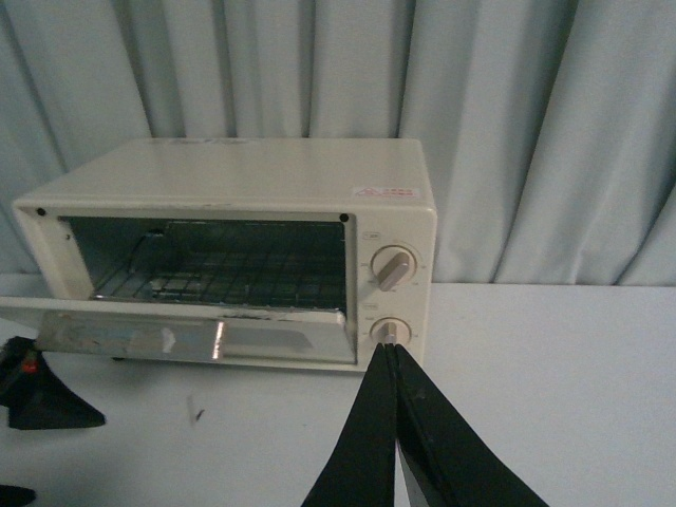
How far should you strafe to line up with the small red label @ (387, 192)?
Options: right: 0.031 metres | left: 0.031 metres
-> right: 0.031 metres
In gripper-forward terms, how far away is the small red label @ (387, 192) from the tips?
Options: 0.371 metres | 0.254 metres | 0.174 metres
-> 0.254 metres
